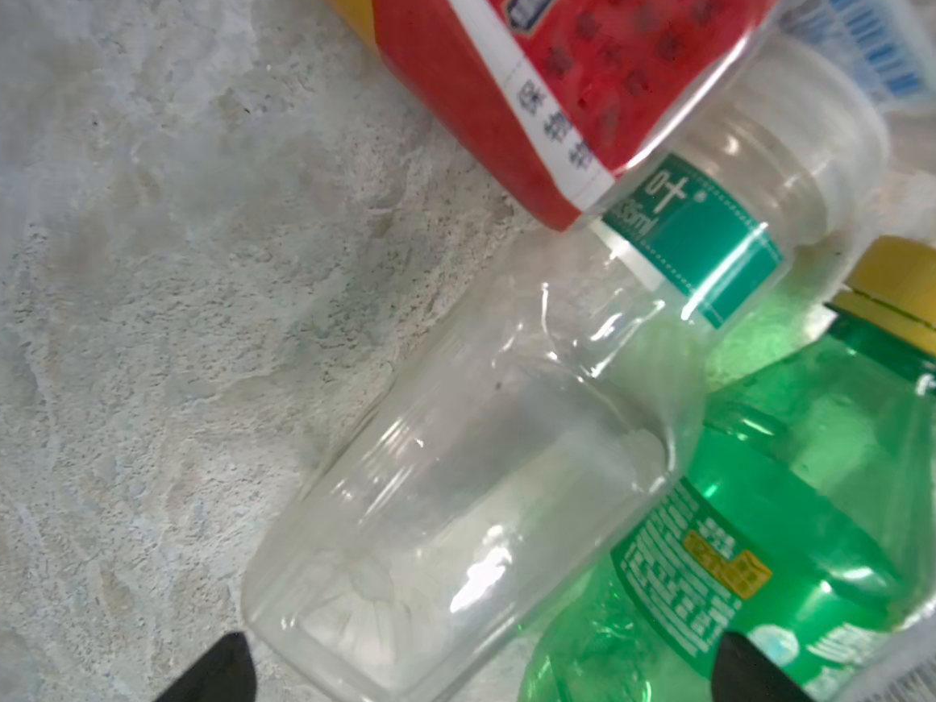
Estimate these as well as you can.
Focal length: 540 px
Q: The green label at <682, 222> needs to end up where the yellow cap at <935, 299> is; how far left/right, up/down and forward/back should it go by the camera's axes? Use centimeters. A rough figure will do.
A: 5 right / 1 down / 0 back
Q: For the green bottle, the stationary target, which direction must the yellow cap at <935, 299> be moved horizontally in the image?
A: left
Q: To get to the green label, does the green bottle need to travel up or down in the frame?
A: up
